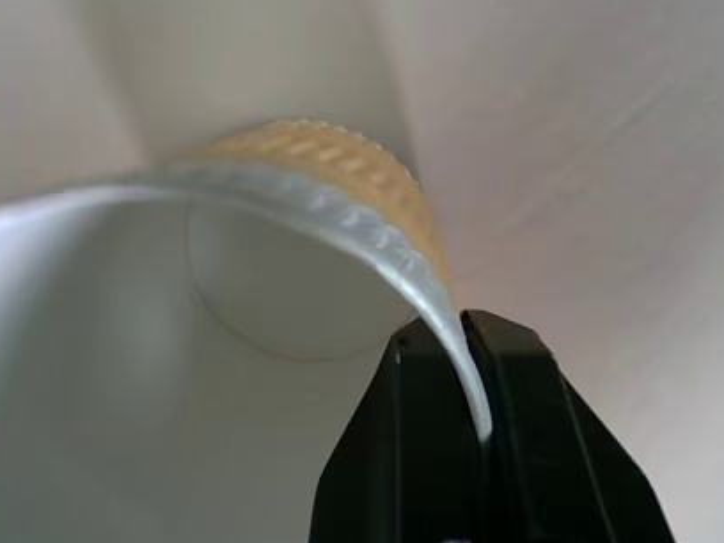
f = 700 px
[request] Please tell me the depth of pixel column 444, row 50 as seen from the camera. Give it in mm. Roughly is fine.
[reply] Its depth is about 146 mm.
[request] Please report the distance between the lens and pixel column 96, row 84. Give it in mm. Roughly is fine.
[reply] Its depth is about 149 mm.
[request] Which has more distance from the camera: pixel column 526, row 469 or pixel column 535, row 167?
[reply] It's pixel column 535, row 167.
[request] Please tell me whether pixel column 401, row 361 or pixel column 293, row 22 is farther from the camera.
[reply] Pixel column 293, row 22, it's more distant.
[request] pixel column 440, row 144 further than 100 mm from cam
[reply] Yes.
